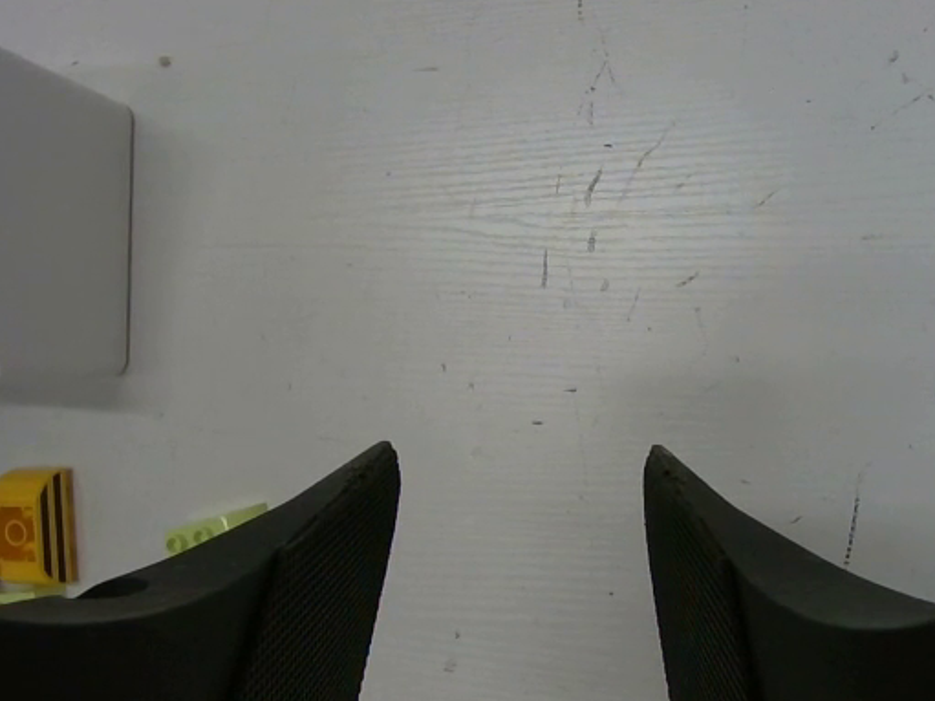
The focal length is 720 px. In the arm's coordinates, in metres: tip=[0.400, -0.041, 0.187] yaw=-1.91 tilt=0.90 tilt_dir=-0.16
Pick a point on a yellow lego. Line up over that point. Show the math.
Yellow lego: pixel (30, 500)
Spot straight below the gripper: (622, 418)
Gap right in the picture ≈ -0.305 m
Gap up in the picture ≈ -0.048 m
Picture right, in the arm's axes = (cos(yaw), sin(yaw)) = (cos(-1.91), sin(-1.91)) = (-0.333, -0.943)
Picture up, in the arm's axes = (-sin(yaw), cos(yaw)) = (0.943, -0.333)
Move = gap right * picture right + gap up * picture up = -0.305 * (-0.333, -0.943) + (-0.048) * (0.943, -0.333) = (0.056, 0.304) m
Goal = tip + move = (0.400, -0.041) + (0.056, 0.304) = (0.456, 0.263) m
Distance to move = sqrt(0.056^2 + 0.304^2) = 0.309 m
Lined up before moving (within 0.02 m)? 0.309 >= 0.02, so no
